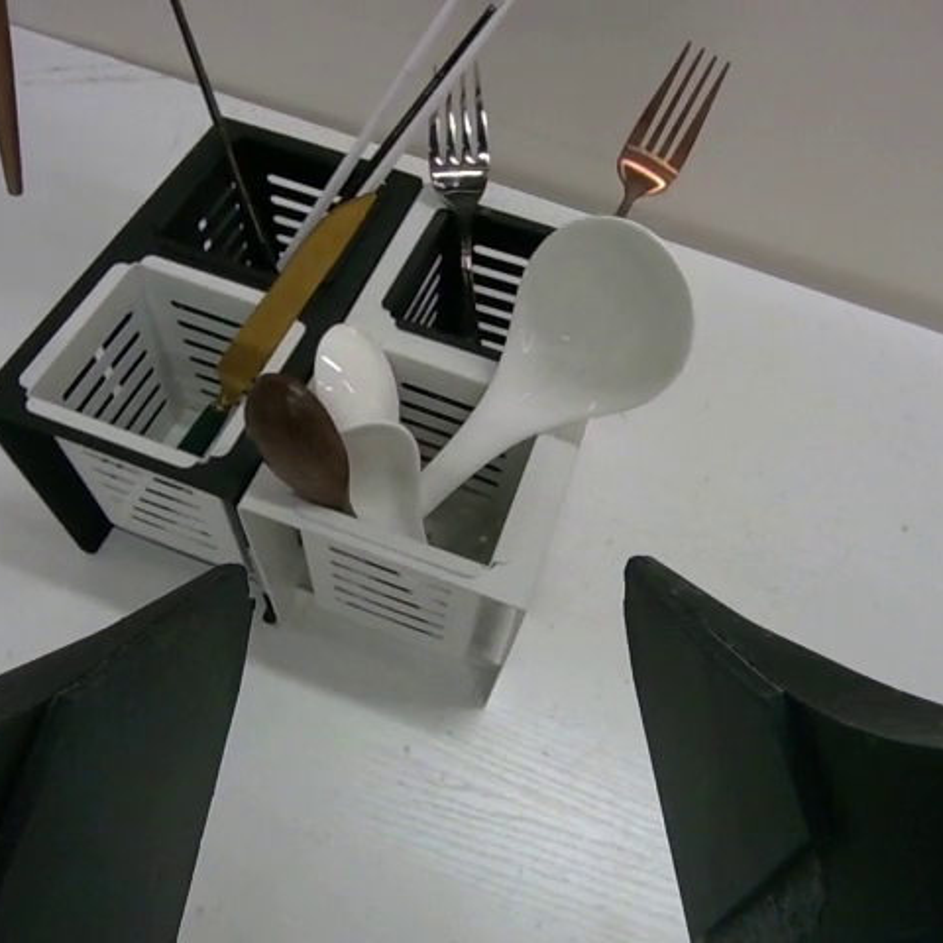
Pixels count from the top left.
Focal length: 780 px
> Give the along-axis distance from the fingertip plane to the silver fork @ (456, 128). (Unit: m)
Still 0.256 m.
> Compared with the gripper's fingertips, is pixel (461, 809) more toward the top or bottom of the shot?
Pixel (461, 809) is nearer the bottom of the shot than the gripper's fingertips.
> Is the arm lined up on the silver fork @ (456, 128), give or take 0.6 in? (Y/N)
N.
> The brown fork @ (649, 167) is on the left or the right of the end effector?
I'd say right.
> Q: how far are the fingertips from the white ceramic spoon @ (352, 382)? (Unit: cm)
15.1 cm from the fingertips.
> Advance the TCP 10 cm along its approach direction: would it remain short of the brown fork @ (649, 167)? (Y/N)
Y.
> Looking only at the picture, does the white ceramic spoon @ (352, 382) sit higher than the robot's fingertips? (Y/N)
Y.
